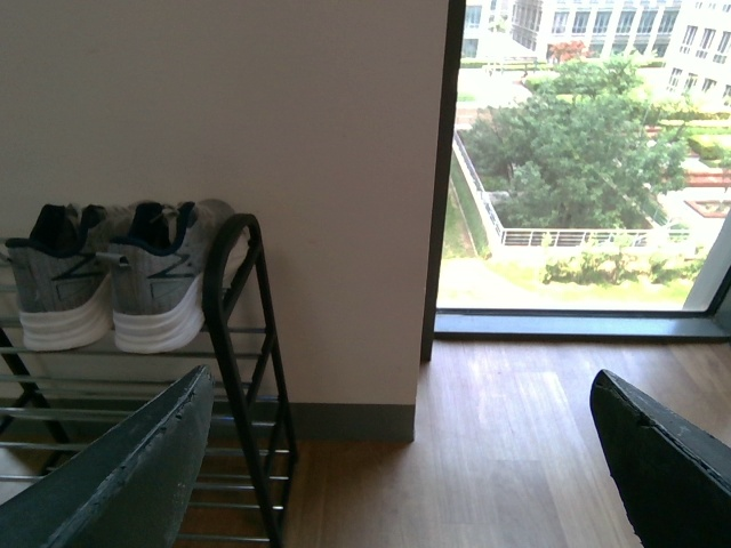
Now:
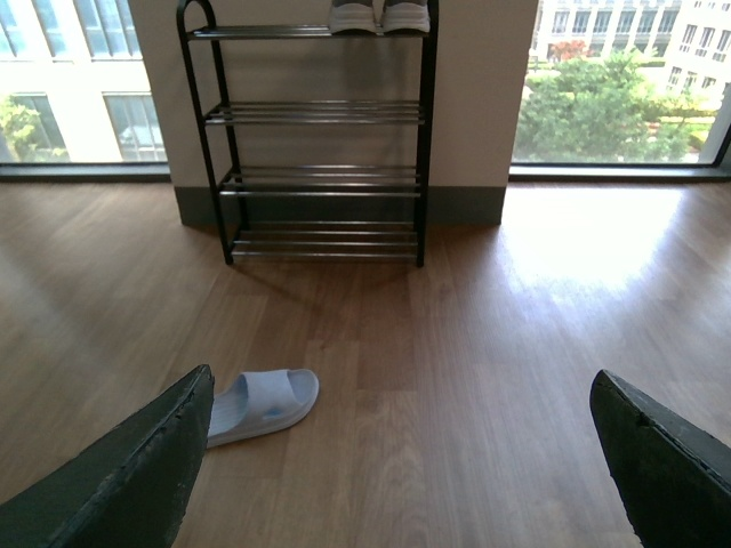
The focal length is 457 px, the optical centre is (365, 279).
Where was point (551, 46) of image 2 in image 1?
[550, 46]
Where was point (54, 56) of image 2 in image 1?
hidden
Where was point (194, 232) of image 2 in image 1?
hidden
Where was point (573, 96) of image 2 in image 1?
[572, 101]
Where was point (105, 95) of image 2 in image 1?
hidden
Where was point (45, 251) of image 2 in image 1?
hidden
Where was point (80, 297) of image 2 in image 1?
hidden
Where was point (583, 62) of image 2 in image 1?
[582, 63]
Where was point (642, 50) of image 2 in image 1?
[642, 52]
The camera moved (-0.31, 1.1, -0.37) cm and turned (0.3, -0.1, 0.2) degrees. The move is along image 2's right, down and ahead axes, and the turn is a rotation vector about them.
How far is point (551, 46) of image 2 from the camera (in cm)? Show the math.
Match in image 1: (550, 46)
Lens distortion: small
With the camera's turn undone = (550, 46) rotated by (-0.3, 0.1, -0.2) degrees = (550, 48)
Disparity in y = 48 - 46 = 2 px, too small to triangulate
Depth by eye ≈ 143.4 cm
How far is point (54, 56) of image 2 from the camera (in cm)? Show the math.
Match in image 1: hidden, so can't triangulate
Depth by eye ≈ 145.3 cm
